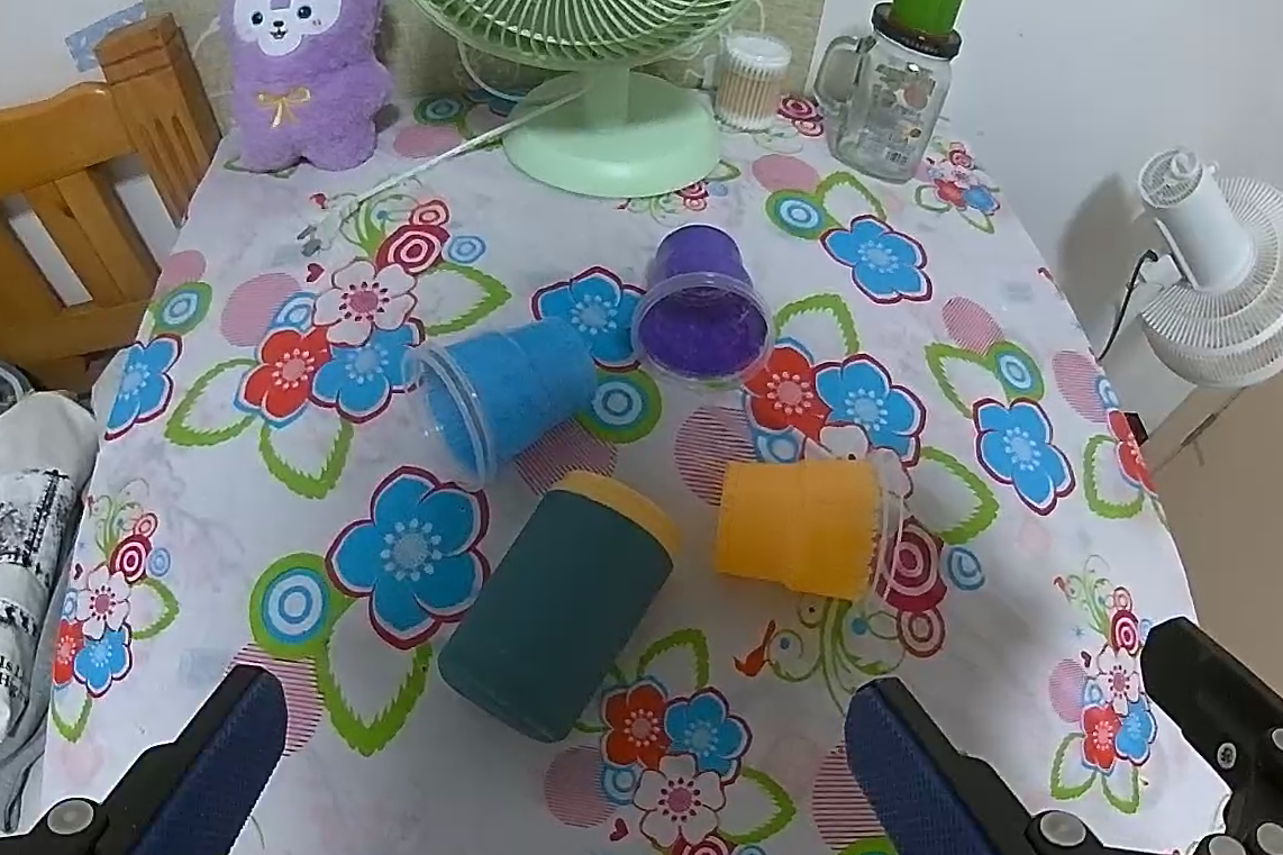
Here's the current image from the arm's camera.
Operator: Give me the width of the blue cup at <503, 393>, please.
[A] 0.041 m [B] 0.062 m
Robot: [B] 0.062 m
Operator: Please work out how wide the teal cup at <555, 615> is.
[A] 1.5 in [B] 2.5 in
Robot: [B] 2.5 in
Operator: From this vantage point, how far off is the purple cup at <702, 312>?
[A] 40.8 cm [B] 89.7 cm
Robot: [A] 40.8 cm
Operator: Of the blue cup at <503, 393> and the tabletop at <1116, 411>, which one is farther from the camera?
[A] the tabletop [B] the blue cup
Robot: [A] the tabletop
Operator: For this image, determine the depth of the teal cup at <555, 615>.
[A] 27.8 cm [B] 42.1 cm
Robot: [A] 27.8 cm
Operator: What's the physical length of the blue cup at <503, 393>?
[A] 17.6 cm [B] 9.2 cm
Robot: [B] 9.2 cm
